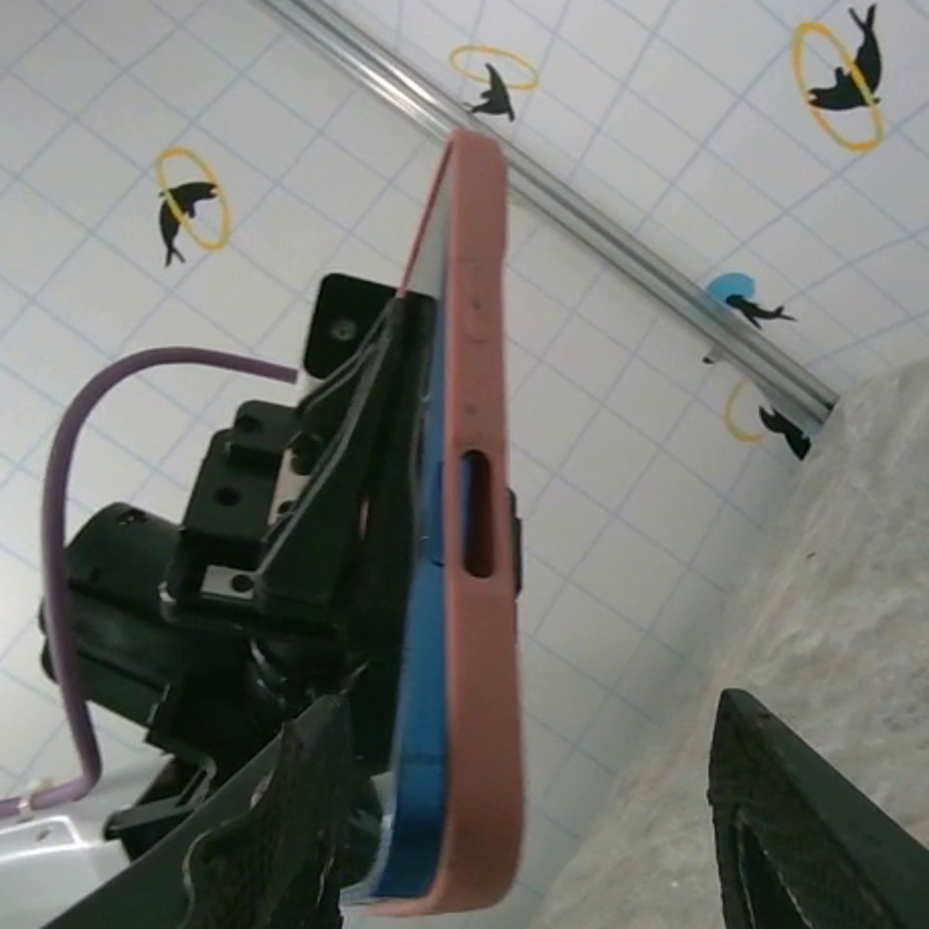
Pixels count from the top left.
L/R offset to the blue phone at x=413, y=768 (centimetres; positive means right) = -1.5
